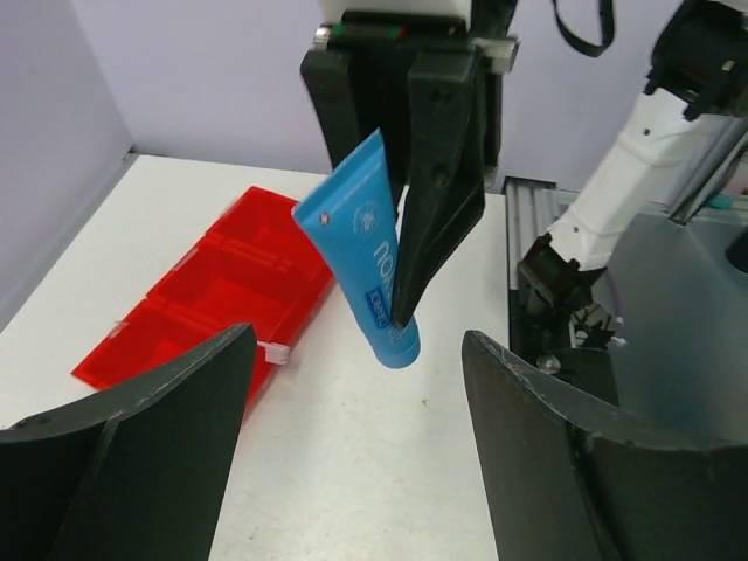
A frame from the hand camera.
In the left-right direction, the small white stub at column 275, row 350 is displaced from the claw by 114 mm to the left.
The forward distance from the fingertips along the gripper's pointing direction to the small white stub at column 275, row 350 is 207 mm.
